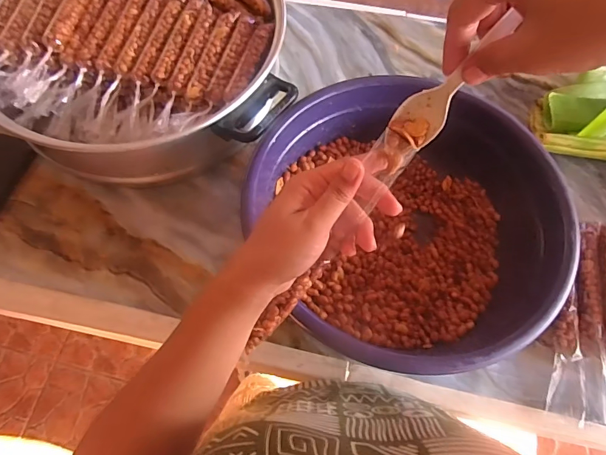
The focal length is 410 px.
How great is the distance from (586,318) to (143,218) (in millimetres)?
552

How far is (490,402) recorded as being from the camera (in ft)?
1.473

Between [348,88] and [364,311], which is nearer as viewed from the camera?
[364,311]

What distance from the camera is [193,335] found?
1.010 feet

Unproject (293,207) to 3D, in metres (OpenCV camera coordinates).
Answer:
(-0.006, -0.014, 0.296)

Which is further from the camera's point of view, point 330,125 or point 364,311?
point 330,125

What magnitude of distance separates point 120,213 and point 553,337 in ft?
1.800

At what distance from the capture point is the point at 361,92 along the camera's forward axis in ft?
1.673

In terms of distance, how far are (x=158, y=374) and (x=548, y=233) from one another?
40.9 centimetres

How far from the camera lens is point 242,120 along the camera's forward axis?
49.8cm

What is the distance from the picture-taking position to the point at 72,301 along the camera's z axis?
0.490 m

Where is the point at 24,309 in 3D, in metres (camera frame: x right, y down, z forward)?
(-0.328, 0.096, 0.488)

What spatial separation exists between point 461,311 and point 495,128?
22.5 centimetres

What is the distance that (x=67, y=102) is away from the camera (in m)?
0.504

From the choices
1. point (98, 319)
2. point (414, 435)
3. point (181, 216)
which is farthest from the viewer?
point (181, 216)

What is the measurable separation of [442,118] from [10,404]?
4.905 feet

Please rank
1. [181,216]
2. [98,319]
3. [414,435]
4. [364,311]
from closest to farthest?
[414,435] < [364,311] < [98,319] < [181,216]

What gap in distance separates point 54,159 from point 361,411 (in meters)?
0.491

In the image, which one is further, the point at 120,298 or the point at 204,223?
the point at 204,223

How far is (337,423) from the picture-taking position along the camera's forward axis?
0.301m

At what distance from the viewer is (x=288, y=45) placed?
653 mm

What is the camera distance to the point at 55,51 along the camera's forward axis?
0.503 metres

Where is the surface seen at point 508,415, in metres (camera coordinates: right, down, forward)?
(0.221, 0.203, 0.447)
